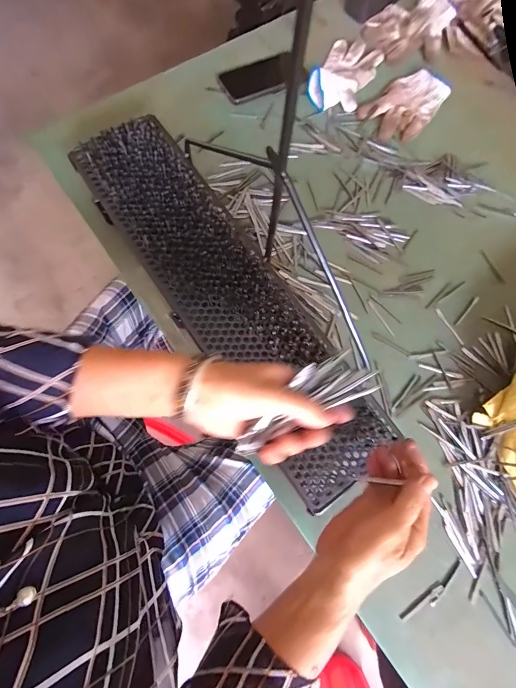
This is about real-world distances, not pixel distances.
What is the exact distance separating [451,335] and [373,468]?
289 mm

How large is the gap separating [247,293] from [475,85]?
0.711m

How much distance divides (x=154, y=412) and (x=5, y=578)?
134 mm

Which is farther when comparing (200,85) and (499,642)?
(200,85)

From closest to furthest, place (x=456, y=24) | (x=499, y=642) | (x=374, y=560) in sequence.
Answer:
(x=374, y=560) → (x=499, y=642) → (x=456, y=24)

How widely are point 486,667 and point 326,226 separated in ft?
2.082

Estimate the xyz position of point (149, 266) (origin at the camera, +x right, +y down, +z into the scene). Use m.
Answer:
(-0.151, -0.108, 0.456)

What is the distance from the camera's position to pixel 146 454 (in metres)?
0.483

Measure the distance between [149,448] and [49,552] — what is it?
10.14 inches

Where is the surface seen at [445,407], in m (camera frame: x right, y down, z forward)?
(0.275, 0.093, 0.479)

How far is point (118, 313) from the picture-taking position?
0.565 meters

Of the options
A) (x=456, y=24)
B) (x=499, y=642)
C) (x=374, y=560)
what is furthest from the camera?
(x=456, y=24)

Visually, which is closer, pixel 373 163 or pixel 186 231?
pixel 186 231

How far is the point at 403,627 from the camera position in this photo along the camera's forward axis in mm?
407

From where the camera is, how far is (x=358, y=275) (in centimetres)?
53.2

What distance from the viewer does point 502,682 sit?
1.293 feet

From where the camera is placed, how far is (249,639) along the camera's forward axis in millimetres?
289

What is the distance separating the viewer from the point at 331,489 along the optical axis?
38.2cm

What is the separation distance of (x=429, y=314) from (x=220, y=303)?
33.4 cm

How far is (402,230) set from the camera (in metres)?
0.555

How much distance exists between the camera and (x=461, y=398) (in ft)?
1.589

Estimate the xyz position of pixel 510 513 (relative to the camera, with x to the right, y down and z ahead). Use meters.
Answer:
(0.342, 0.229, 0.442)

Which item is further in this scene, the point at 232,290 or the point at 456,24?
the point at 456,24
